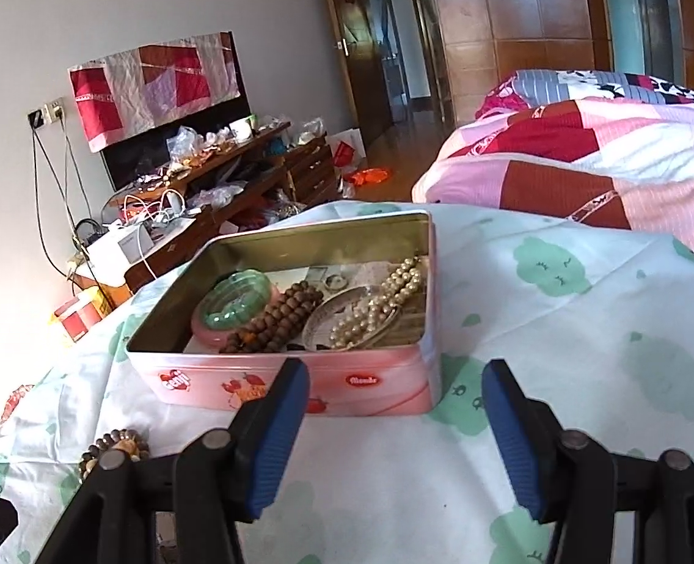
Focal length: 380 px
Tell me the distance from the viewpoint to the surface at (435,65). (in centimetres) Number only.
338.3
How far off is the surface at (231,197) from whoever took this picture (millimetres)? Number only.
1430
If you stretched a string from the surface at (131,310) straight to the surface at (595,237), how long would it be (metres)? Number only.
0.425
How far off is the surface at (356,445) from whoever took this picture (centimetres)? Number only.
17.8
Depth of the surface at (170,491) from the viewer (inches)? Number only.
2.7
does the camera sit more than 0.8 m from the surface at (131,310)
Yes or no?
no
